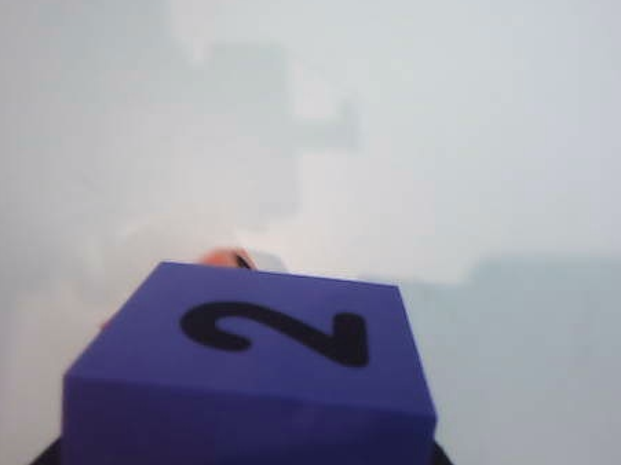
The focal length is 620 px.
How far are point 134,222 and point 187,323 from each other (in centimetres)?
17.5

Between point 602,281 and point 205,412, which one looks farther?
point 602,281

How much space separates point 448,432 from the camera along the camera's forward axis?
0.256m

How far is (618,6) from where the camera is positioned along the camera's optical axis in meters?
0.245

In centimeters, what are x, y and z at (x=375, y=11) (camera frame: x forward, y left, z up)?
(25.6, -2.7, 9.2)

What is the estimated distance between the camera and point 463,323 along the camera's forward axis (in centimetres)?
25.5

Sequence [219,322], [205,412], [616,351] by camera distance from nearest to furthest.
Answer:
[205,412] < [219,322] < [616,351]

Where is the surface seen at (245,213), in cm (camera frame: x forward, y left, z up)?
(26.3, 2.7, 0.8)

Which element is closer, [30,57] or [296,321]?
[296,321]

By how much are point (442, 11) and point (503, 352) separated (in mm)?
140

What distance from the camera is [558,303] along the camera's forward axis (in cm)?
25.1

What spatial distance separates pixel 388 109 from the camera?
25.6cm

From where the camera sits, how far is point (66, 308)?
0.272 m

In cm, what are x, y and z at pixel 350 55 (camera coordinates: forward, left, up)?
(25.7, -1.7, 7.4)

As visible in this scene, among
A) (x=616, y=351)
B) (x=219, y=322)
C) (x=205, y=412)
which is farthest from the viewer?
(x=616, y=351)

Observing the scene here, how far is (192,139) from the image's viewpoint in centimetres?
26.5

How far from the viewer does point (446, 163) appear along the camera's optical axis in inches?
10.01

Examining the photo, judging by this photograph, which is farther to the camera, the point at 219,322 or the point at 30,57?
the point at 30,57

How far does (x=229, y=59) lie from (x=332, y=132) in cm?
5.4

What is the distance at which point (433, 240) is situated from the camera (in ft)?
0.838

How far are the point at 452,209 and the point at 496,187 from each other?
0.77 inches

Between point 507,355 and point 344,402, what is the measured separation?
0.608 ft

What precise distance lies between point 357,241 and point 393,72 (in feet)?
0.235
